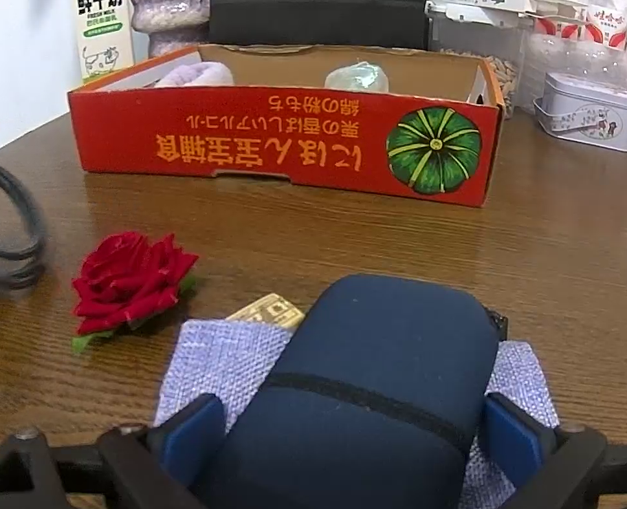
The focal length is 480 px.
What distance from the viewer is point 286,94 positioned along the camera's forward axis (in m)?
0.293

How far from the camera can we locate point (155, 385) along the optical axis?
17.7 centimetres

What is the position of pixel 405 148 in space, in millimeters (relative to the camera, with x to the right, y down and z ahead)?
(57, -67, 293)

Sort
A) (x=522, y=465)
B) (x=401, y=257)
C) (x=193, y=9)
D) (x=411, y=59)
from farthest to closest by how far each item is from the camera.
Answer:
(x=193, y=9), (x=411, y=59), (x=401, y=257), (x=522, y=465)

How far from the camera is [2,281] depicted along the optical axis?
0.216 m

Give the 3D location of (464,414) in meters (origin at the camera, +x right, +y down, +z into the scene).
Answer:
(0.040, 0.043, 0.118)

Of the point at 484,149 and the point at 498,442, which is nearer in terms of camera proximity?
the point at 498,442

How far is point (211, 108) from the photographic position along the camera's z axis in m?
0.313

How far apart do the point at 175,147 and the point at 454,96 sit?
0.296 metres

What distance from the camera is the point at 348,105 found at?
0.943 ft

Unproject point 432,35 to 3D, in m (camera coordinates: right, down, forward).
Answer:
(0.125, -0.243, 0.477)

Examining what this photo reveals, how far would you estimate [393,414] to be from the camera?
4.50 inches

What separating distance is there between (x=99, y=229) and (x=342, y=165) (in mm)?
163

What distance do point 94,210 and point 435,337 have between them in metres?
0.265

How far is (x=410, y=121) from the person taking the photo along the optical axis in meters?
0.283

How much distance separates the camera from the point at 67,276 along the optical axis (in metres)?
0.244

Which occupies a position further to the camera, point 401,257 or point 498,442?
point 401,257

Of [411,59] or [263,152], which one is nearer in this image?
[263,152]

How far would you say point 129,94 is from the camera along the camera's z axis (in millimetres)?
321

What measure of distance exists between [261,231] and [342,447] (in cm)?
18.5

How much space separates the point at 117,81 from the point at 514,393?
406mm

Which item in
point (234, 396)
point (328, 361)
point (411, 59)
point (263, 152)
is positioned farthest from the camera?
point (411, 59)

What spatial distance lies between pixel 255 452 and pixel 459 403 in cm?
5.5
